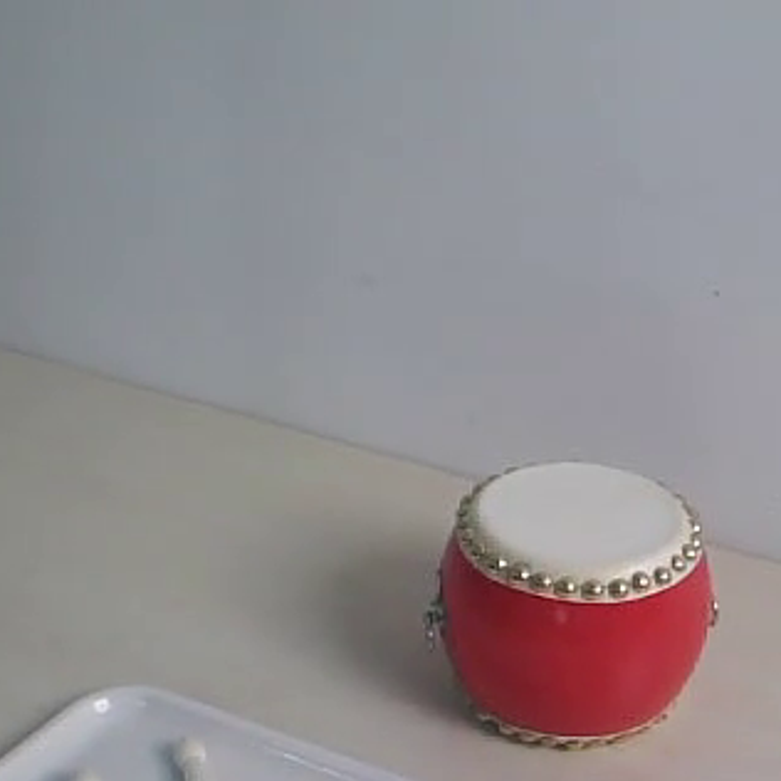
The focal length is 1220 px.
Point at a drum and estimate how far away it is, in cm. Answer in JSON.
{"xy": [574, 611], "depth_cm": 53.6}
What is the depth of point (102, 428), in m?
0.834
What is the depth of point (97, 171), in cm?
81.3
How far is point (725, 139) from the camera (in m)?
0.630
